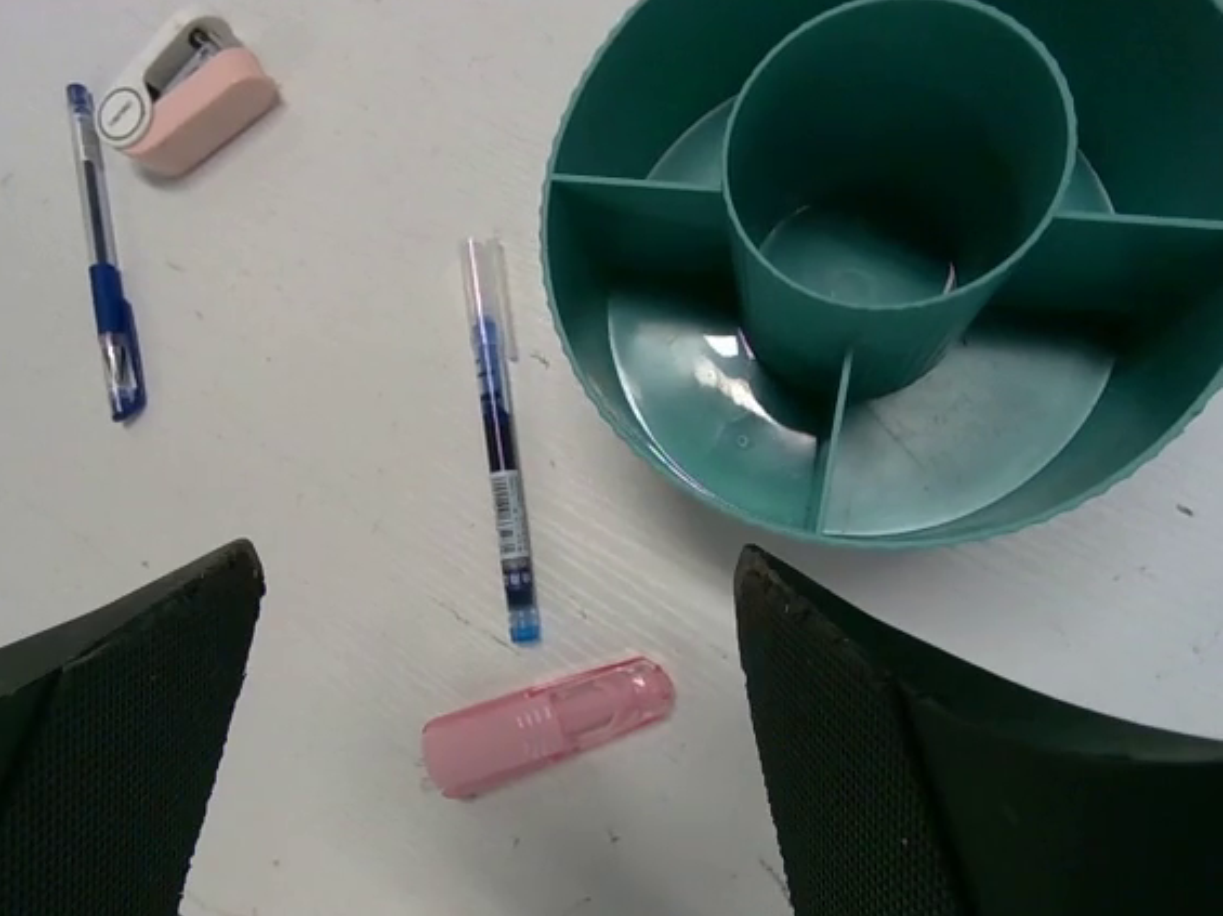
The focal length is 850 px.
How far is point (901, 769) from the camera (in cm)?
8.3
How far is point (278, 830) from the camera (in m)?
0.31
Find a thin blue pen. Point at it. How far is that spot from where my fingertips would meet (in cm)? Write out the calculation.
Where the fingertips would meet: pixel (494, 564), depth ≈ 14.9 cm
Thin blue pen: pixel (483, 263), depth ≈ 30.4 cm
Ahead = object depth − fingertip depth = 30.4 − 14.9 = 15.5 cm
Right of the fingertips ≈ -1.1 cm
Down from the fingertips ≈ -9.1 cm
Straight-line distance = √(ahead² + right² + down²) = √(15.5² + (-1.1)² + (-9.1)²) = 18.0 cm
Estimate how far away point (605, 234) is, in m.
0.23
